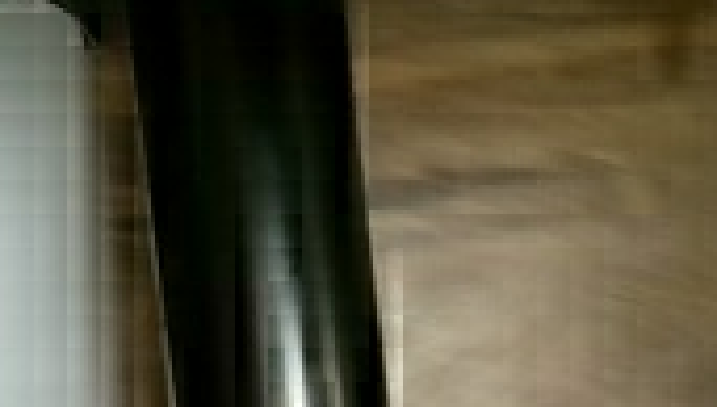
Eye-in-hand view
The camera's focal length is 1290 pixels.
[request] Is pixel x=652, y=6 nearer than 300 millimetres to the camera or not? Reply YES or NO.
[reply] YES
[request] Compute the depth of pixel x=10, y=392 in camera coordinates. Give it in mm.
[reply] 191 millimetres
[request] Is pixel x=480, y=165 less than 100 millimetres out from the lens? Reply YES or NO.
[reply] NO
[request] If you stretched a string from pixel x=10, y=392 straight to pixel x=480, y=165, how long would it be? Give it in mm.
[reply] 78 millimetres
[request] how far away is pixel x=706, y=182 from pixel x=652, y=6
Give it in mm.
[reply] 27 millimetres
